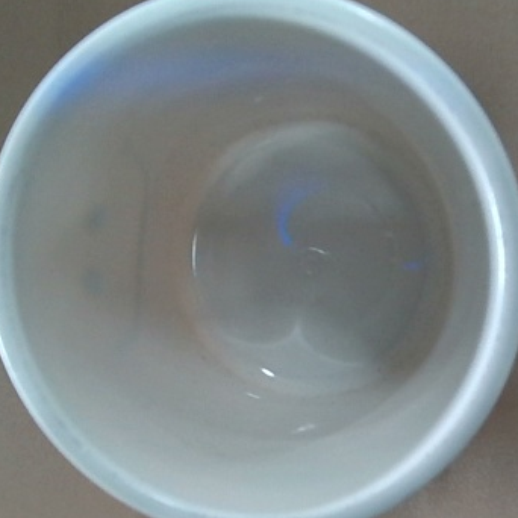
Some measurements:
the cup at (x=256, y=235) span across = 94 millimetres
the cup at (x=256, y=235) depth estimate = 183 millimetres
